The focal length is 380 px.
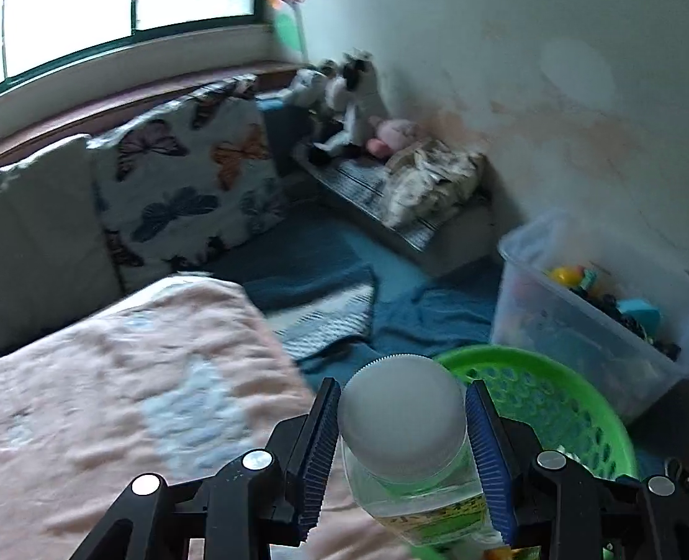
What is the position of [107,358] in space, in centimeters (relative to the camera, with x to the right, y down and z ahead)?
(-28.9, 8.9, 38.9)

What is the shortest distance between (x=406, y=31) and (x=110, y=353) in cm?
115.2

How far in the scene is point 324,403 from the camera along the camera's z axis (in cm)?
10.6

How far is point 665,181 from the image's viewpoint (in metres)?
0.570

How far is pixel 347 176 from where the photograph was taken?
115.4cm

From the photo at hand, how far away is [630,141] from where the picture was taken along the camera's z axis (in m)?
0.608

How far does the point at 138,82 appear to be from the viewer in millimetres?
1385

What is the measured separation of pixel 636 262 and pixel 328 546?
84.1 centimetres

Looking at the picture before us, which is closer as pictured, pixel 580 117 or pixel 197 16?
pixel 580 117

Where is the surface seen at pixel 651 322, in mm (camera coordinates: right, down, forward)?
(639, 86, 609)

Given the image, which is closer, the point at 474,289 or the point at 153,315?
the point at 153,315

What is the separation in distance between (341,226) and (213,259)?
410 mm

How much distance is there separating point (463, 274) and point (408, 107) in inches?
22.66

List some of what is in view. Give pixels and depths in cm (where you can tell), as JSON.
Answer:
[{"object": "green basket", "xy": [562, 399], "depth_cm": 37.1}, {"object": "pink blanket", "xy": [90, 429], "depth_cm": 31.4}, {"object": "clear plastic bottle", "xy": [409, 444]}]

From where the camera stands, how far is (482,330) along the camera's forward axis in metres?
0.825

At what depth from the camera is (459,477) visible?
115mm

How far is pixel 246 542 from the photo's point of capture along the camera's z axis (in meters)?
0.055

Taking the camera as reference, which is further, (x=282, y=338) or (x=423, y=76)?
(x=423, y=76)
